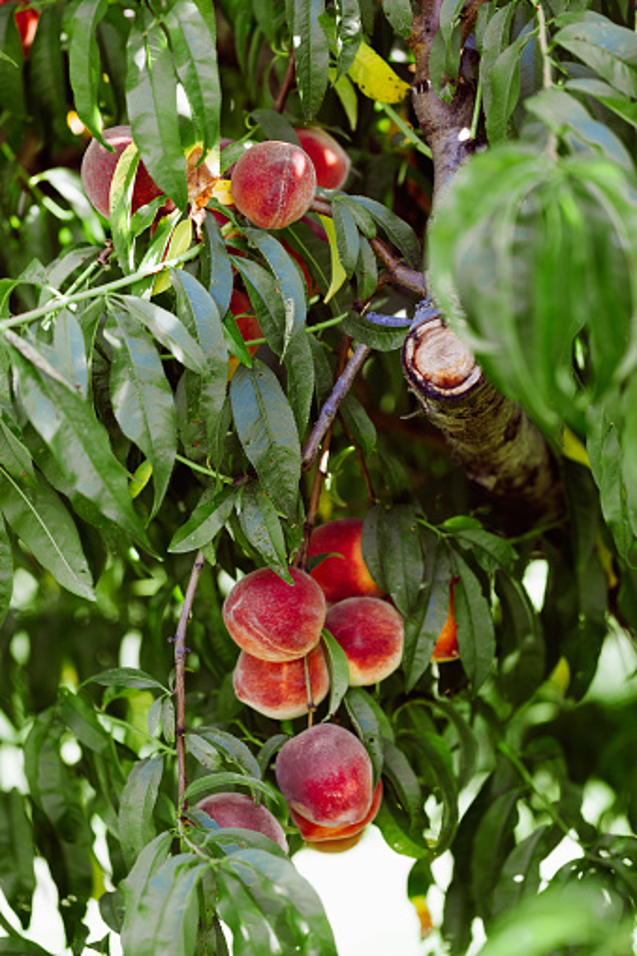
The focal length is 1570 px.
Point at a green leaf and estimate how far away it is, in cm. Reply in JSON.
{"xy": [74, 438], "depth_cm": 83.9}
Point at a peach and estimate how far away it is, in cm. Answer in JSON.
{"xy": [326, 776], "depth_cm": 106.7}
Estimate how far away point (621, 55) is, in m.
0.857
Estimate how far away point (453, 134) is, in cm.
110.4
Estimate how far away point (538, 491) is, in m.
1.404
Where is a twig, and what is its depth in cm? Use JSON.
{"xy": [183, 677], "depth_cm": 102.3}
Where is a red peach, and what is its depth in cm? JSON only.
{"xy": [275, 615], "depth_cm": 107.4}
